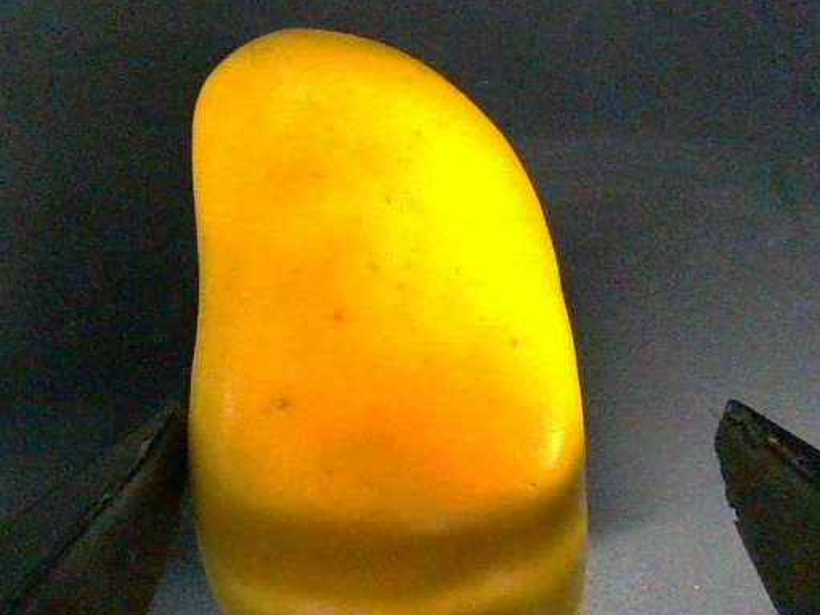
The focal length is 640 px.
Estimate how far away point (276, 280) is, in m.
0.081
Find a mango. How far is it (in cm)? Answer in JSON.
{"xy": [385, 346], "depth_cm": 7.9}
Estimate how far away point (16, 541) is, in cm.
6.9
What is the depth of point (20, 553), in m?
0.068
